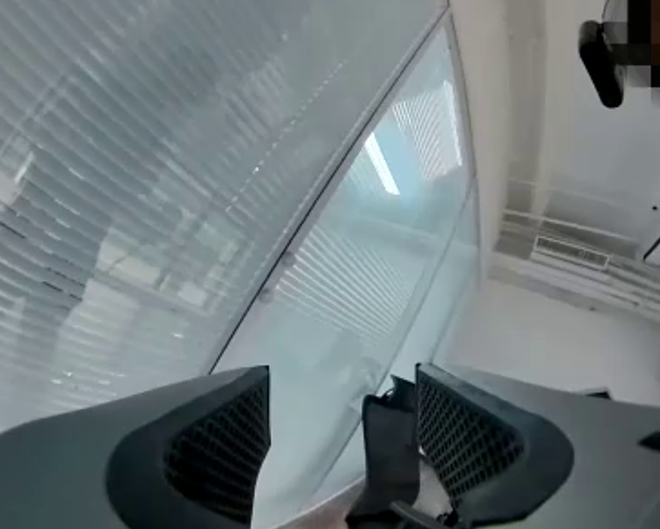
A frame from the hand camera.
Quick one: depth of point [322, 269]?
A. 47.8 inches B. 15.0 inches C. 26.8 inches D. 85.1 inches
C
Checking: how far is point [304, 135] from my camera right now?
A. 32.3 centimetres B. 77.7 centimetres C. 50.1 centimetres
C
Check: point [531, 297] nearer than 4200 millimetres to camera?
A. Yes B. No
A
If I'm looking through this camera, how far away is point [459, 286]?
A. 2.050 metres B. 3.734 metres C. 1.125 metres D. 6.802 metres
A
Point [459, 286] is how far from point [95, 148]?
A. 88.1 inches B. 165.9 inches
A
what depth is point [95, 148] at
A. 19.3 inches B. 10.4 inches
B
